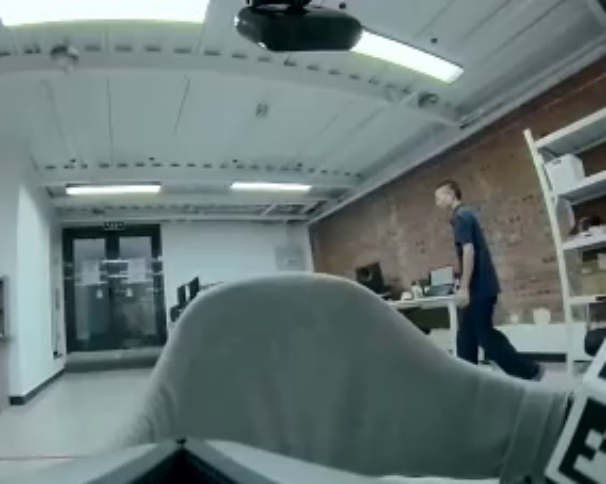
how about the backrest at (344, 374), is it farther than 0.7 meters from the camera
No.
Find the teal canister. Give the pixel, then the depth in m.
No teal canister in this image.
